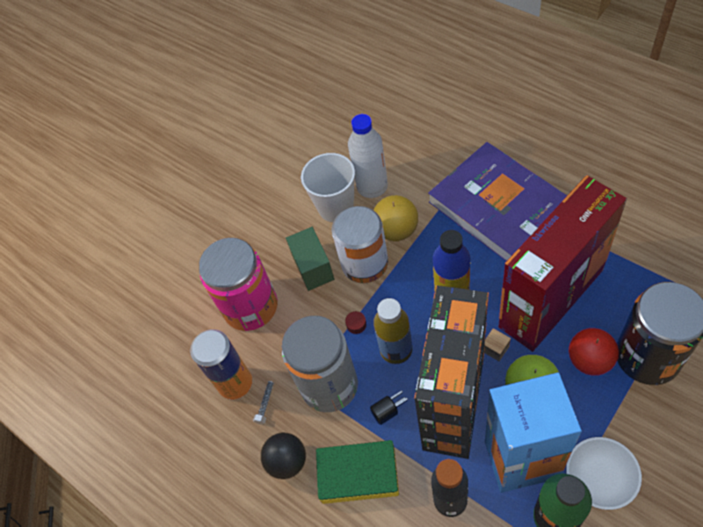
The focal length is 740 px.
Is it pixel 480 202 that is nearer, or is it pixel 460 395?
pixel 460 395

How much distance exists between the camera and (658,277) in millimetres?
1082

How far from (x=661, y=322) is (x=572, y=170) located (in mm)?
376

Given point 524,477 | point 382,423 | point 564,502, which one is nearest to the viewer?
point 564,502

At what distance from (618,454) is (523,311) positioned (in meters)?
0.22

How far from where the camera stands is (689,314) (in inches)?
35.24

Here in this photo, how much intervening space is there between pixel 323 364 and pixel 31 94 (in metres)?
0.93

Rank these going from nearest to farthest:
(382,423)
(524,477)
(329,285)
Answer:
(524,477), (382,423), (329,285)

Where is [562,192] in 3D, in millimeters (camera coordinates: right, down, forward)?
(329, -110, 1146)

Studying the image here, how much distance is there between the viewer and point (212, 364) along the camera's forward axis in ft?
3.14

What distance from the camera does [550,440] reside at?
79.1 centimetres

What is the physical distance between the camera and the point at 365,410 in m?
1.03

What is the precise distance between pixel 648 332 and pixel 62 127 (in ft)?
3.58

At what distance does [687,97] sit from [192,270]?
878mm

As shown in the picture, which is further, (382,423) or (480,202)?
(480,202)

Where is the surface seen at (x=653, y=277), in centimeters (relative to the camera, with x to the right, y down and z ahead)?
(44.4, 2.0, 108.3)

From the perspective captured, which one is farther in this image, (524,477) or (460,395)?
(524,477)

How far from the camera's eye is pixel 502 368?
104.1 centimetres

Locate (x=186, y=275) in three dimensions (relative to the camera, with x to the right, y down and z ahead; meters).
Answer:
(-0.266, 0.019, 1.189)

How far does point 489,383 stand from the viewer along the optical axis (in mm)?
1032

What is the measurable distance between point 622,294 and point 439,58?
56.4cm

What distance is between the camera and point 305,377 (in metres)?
0.93

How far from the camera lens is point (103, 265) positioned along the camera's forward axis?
4.001 ft
